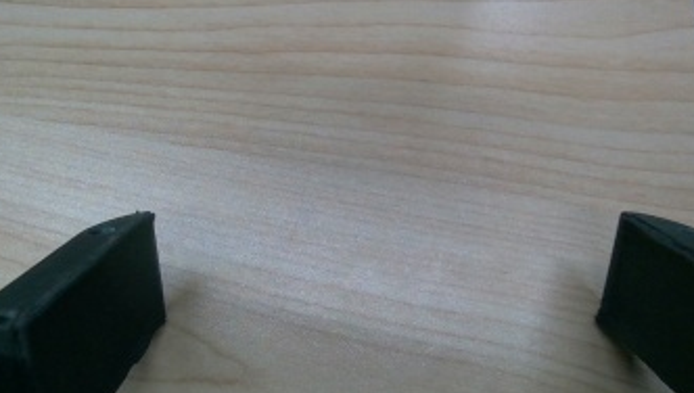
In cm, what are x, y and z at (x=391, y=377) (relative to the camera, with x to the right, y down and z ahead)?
(0.9, 3.8, 9.5)

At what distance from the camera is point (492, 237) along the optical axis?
0.108m

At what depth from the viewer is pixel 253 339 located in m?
0.099

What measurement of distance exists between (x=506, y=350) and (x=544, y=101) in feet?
0.227

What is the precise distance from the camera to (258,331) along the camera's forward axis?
100 millimetres

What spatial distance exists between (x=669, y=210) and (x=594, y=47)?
0.053m

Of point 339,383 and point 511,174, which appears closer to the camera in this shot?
point 339,383

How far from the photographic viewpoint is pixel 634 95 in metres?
0.127

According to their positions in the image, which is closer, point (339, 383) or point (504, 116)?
point (339, 383)

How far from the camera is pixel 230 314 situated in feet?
0.333

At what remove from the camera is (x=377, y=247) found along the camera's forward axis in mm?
108

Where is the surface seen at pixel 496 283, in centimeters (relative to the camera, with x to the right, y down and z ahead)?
(3.4, 2.0, 10.3)

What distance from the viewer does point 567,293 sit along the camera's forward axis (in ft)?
0.335

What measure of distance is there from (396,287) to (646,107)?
87 millimetres

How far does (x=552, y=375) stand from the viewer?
95 mm

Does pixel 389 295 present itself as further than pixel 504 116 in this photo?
No

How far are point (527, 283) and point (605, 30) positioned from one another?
86 millimetres

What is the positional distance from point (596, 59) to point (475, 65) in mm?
35

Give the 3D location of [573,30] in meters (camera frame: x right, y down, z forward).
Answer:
(0.069, -0.050, 0.138)

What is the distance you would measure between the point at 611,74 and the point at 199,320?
12.9cm

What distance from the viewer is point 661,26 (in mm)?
138
